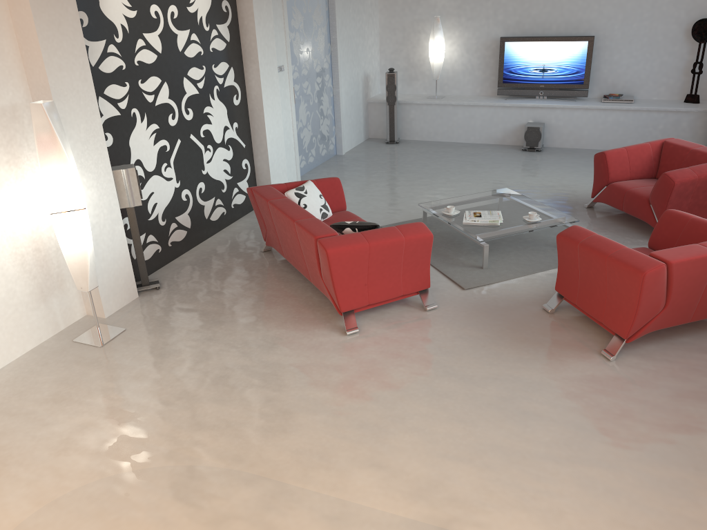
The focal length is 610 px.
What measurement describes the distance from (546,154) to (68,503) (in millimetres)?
7831

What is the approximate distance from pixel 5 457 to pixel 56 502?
0.57 m

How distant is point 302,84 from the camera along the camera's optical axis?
27.0 feet

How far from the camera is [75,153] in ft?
14.8

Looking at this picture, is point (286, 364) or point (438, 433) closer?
point (438, 433)

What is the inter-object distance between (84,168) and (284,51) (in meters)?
3.67

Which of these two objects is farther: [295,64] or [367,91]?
[367,91]

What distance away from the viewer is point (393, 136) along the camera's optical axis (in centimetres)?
997

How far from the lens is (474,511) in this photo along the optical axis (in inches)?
119

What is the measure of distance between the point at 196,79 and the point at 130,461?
154 inches

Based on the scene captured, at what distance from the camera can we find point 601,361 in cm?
414

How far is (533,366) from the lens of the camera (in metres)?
4.13

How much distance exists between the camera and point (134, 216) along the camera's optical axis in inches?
204

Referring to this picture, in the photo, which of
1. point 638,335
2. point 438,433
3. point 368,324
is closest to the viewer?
point 438,433

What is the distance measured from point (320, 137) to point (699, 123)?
5.30 metres

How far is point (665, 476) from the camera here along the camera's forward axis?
3.18 m

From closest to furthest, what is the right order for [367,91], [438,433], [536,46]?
1. [438,433]
2. [536,46]
3. [367,91]

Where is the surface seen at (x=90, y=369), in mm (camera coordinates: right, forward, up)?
(-1859, 4322, -738)

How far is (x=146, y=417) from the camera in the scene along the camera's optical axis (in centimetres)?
381

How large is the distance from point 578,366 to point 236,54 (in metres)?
4.74

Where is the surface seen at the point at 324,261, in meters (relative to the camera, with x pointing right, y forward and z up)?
(-0.21, 4.44, 0.03)

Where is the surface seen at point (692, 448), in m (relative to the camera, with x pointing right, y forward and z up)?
(1.86, 3.36, -1.01)
